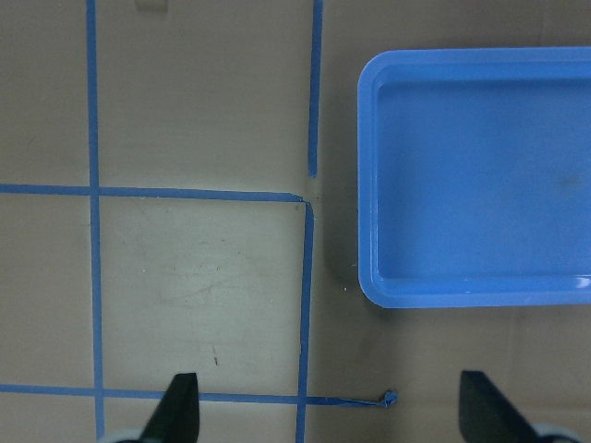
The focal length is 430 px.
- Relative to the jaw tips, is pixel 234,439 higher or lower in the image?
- lower
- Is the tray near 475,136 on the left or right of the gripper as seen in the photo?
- right
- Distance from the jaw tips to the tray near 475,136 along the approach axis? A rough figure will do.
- approximately 13 in
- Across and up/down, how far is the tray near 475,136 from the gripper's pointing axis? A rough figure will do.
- 7 in to the right, 5 in up
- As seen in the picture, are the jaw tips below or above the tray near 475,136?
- below
